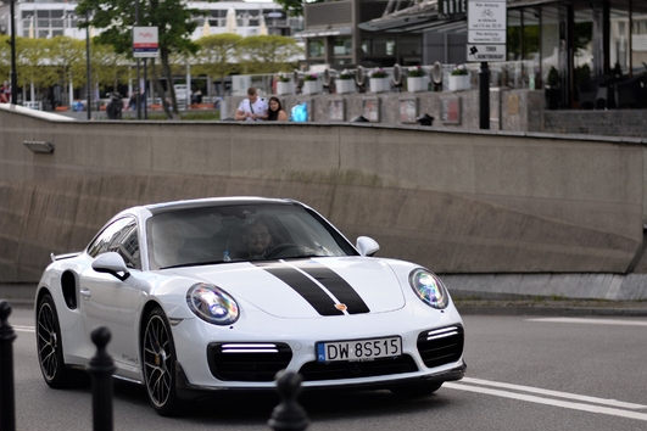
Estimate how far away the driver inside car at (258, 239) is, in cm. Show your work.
Edges: (257, 218), (257, 260)
Real size ~ 27.8 cm
Apparent size = 260 - 218 = 42 px
Focal length ~ 1380 px
Distance from the camera = focal length * real size / apparent size = 1380 * 27.8 / 42 = 913.4 cm
